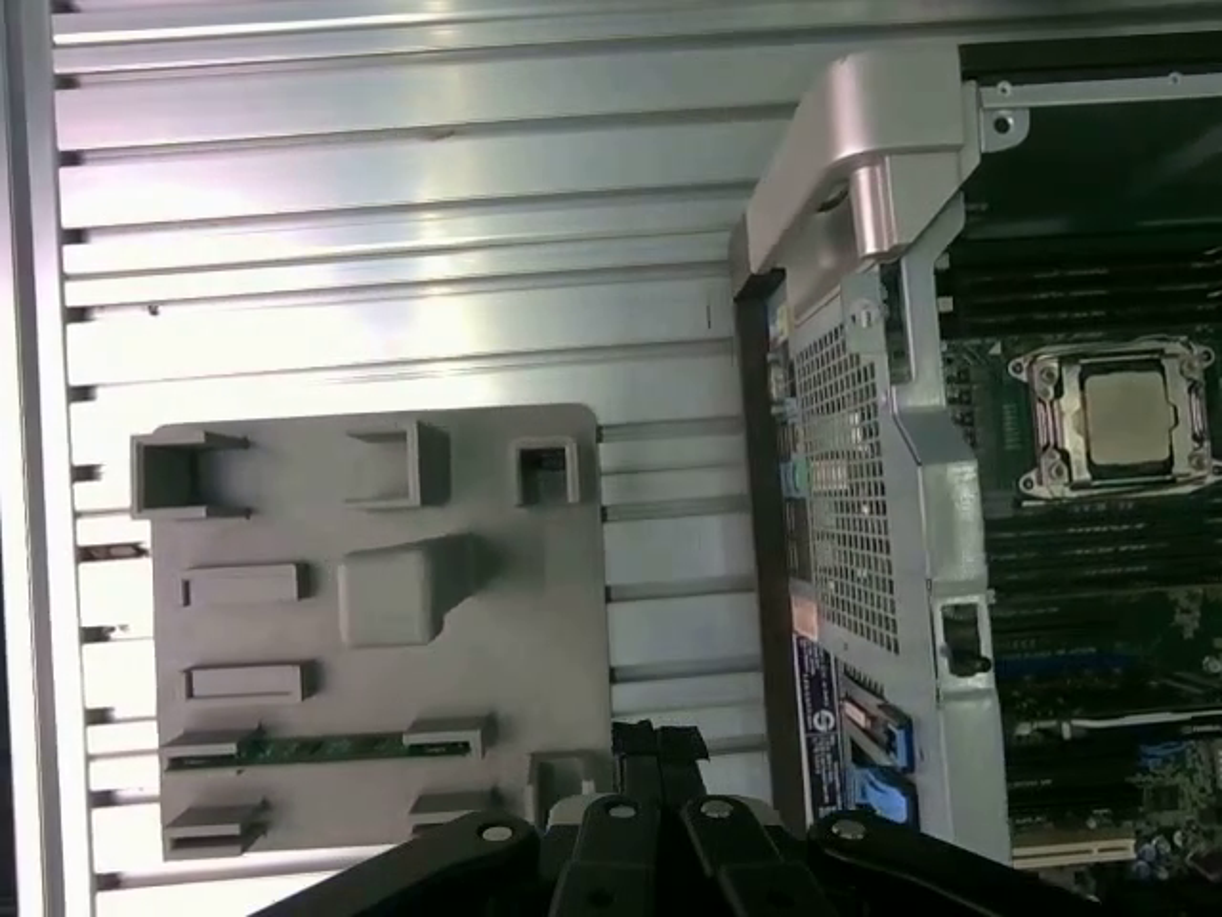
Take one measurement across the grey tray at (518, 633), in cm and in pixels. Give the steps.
Physical size ≈ 21.8 cm
Opposite edges: (153, 642), (605, 618)
Size in the image = √((605 - 153)² + (642 - 618)²) = 453 px
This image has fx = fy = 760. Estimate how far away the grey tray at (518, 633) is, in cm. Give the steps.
Distance = focal length · physical size / size in the image = 760 · 21.8 / 453 = 36.6 cm
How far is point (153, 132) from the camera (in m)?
0.377
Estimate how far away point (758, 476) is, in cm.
35.9
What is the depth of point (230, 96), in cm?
37.9
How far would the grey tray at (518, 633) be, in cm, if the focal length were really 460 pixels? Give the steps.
Distance = focal length · physical size / size in the image = 460 · 21.8 / 453 = 22.1 cm
